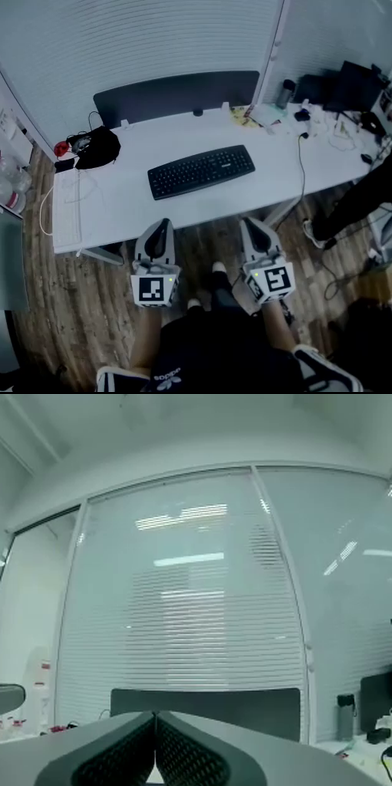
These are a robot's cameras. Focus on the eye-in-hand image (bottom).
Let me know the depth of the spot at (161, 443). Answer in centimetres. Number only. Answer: 140.6
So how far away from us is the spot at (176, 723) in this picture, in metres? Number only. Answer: 0.081
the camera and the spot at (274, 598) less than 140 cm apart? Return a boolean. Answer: True
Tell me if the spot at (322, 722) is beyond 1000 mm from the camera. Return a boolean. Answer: False
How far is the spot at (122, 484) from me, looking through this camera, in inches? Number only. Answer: 47.8
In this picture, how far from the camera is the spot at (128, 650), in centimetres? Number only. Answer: 78.9
